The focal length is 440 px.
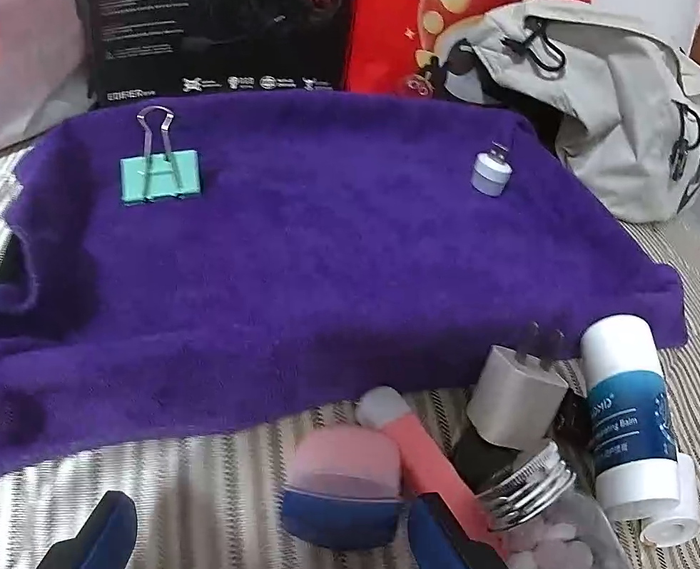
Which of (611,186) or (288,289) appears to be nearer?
(288,289)

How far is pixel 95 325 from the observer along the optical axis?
0.156 metres

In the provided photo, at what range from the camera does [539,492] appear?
0.103 metres

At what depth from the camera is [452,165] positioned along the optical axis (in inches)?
11.99

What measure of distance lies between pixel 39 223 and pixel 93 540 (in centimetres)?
15.3

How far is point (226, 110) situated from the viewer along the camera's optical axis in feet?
0.869

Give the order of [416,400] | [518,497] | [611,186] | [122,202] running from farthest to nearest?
[611,186]
[122,202]
[416,400]
[518,497]

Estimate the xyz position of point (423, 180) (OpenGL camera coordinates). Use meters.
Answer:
(0.049, 0.068, -0.279)

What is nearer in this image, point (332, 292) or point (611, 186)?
point (332, 292)

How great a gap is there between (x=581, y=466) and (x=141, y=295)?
0.201 metres

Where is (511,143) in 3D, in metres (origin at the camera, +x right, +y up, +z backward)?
(0.129, 0.115, -0.320)

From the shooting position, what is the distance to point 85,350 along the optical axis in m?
0.110

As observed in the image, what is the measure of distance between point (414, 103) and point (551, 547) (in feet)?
0.952

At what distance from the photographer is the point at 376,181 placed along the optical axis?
10.51 inches

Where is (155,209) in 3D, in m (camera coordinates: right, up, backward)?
(-0.100, 0.044, -0.215)

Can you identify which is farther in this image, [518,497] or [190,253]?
[190,253]

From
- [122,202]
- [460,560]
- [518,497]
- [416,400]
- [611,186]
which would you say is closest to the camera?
[460,560]

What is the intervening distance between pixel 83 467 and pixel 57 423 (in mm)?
19

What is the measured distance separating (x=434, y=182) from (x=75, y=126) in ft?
0.760

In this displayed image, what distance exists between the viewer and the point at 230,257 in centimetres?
19.6

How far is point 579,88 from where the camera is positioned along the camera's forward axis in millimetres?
279

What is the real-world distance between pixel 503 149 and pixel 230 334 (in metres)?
0.223

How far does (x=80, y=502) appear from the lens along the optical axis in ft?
0.358
